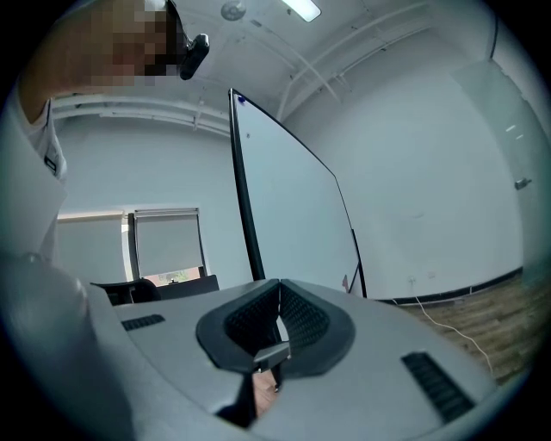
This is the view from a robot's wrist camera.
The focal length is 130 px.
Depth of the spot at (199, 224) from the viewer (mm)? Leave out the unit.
1361
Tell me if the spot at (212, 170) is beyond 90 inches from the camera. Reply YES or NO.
NO
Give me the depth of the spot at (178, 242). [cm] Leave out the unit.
120.7
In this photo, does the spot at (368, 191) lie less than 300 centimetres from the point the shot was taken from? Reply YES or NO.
YES
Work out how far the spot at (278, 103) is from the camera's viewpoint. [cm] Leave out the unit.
190.7
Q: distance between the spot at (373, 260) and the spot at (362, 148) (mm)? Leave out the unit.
1433
